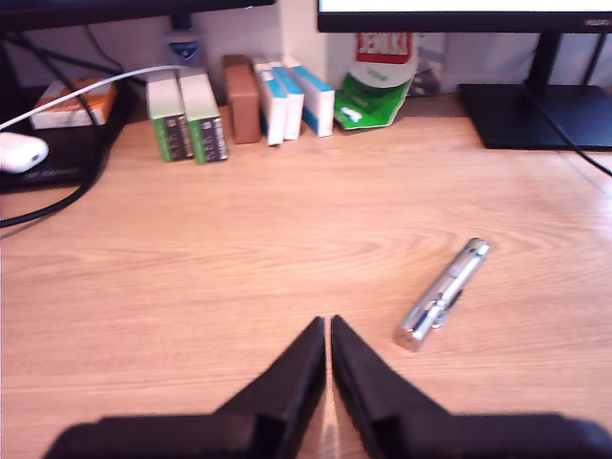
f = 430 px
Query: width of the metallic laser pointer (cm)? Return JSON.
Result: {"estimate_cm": 1.8}
